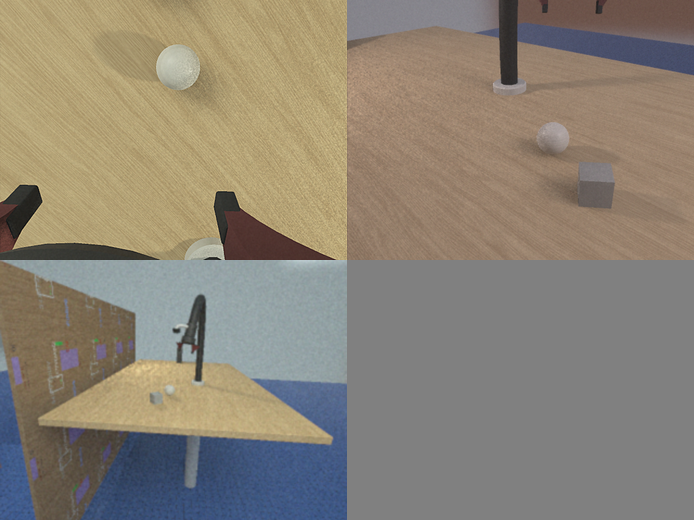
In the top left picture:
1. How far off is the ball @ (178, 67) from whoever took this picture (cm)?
That's 25.2cm.
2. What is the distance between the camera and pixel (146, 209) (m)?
Its depth is about 0.359m.
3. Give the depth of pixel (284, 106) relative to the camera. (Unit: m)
0.331m from the camera.
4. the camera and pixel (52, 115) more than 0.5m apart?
Nope
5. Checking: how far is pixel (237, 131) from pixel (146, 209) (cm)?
approx 19.5cm
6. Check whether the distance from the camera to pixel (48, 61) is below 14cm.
Nope
